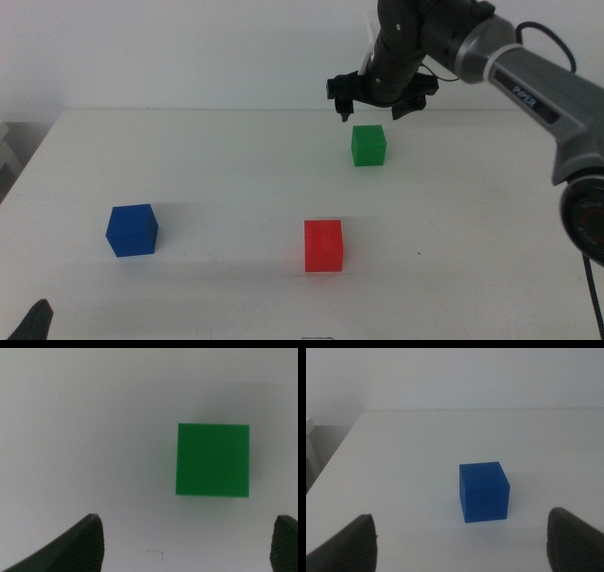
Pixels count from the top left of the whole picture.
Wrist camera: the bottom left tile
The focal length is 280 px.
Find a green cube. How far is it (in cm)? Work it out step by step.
Pixel: (213, 459)
Edges: (212, 496), (214, 423)
Size in pixels = sqrt((214 - 212)^2 + (496 - 423)^2) = 73 px
Actual size ≈ 4.8 cm
Distance = focal length * actual size / size in pixels = 280 * 4.8 / 73 = 18.4 cm
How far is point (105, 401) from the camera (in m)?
0.248
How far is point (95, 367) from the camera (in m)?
0.251
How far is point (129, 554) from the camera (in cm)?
23.6
